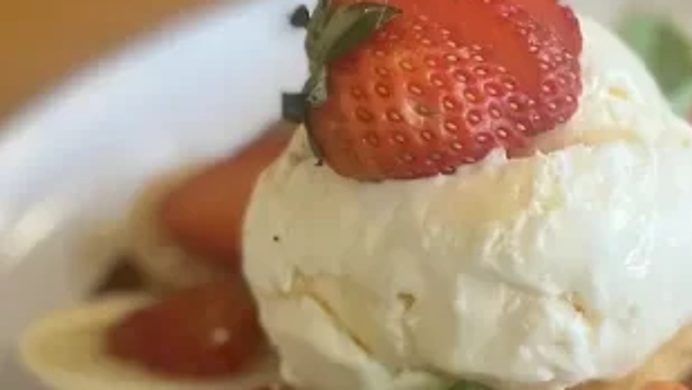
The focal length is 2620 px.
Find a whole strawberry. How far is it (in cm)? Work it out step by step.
Location: (433, 66)
Edges: (287, 99), (578, 36)
Size in the image = √((578 - 287)² + (99 - 36)²) = 298 px
True size ≈ 4.0 cm
Distance = focal length × true size / size in the image = 2620 × 4.0 / 298 = 35.2 cm
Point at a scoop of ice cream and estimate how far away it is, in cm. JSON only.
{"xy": [507, 258], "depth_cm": 35.9}
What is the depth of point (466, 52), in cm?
35.4
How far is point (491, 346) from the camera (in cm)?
36.7
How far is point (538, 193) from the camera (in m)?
0.359
